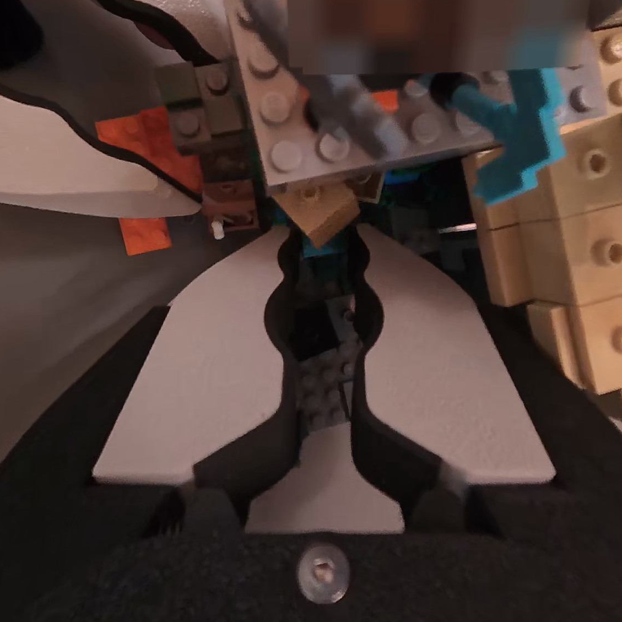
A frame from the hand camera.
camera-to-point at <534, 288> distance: 88 mm
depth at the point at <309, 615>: 50 mm
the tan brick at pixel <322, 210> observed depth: 108 mm
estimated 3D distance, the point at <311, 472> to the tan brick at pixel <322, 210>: 114 mm
